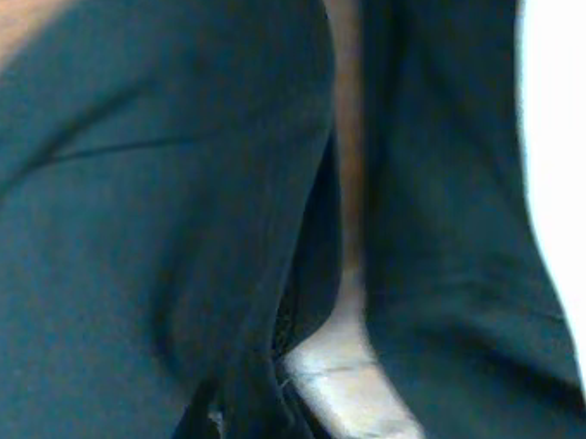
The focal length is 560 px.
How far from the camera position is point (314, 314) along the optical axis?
0.183 meters

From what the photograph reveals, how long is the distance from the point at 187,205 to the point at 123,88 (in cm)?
4.5

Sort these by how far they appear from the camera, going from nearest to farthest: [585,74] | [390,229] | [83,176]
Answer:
[585,74], [390,229], [83,176]

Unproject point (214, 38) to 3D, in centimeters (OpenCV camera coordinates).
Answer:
(-2.6, -5.9, 17.9)

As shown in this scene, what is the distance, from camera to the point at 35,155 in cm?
19.0

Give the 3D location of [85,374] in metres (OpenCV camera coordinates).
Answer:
(-0.076, 0.057, 0.199)

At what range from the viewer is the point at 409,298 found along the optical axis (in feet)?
0.552

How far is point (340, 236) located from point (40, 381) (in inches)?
4.85

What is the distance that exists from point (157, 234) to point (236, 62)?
6.4cm

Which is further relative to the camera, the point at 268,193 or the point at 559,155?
the point at 268,193

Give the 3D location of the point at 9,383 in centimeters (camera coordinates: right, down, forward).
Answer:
(-10.7, 6.2, 20.1)

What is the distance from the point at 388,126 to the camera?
6.47 inches

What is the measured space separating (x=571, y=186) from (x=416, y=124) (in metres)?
0.043

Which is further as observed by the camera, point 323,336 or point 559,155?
point 323,336

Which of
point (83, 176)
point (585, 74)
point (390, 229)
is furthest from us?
point (83, 176)

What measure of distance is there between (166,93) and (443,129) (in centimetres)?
8.9

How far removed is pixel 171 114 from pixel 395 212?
0.080 metres

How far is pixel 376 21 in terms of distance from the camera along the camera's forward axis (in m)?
0.163

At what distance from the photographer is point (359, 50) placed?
171mm

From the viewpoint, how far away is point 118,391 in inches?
7.80

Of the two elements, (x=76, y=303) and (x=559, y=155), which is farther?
(x=76, y=303)

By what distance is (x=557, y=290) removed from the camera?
0.508 feet

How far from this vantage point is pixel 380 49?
0.535 feet
